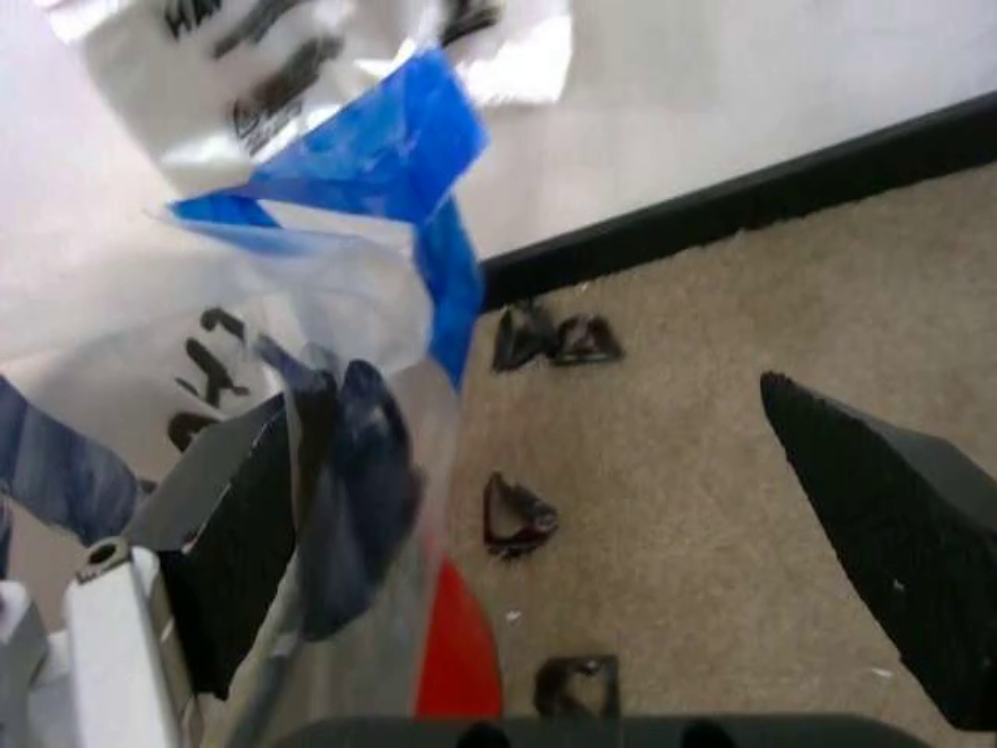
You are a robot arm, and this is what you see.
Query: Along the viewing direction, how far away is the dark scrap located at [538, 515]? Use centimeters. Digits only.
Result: 43.5
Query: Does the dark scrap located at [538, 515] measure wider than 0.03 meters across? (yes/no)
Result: Yes
